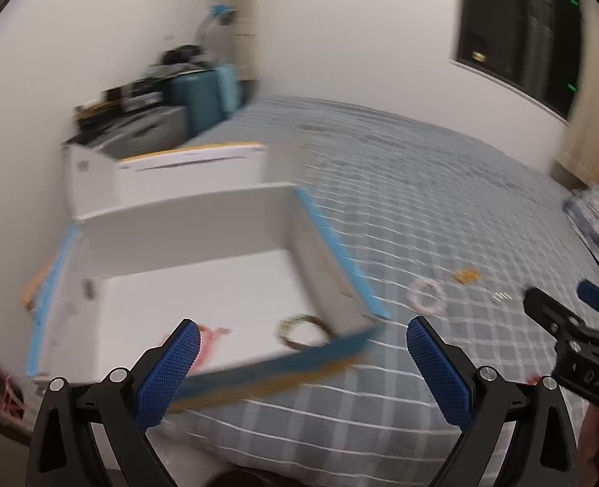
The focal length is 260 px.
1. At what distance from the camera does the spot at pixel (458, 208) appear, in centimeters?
62.5
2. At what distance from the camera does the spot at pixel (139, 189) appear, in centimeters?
48.3
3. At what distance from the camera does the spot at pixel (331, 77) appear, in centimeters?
107.6
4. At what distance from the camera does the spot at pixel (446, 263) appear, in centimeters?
43.1
